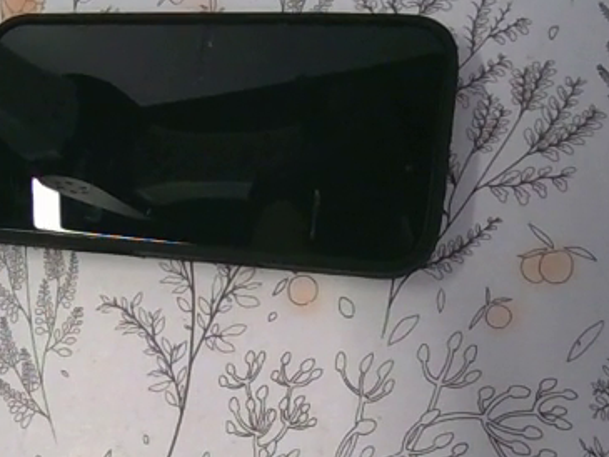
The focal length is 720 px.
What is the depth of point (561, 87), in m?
0.20
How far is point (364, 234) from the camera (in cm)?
19.8
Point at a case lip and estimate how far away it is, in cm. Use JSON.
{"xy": [399, 267], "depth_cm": 19.6}
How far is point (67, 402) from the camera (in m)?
0.23
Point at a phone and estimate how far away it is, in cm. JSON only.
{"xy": [202, 137], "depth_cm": 21.3}
